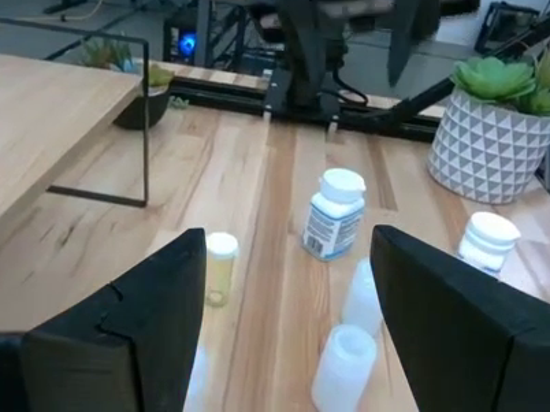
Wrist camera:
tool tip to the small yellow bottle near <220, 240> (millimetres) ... 251
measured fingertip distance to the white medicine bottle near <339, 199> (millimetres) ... 314
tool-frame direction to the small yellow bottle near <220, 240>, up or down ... down
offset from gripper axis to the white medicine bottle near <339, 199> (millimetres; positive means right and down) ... 75, 110
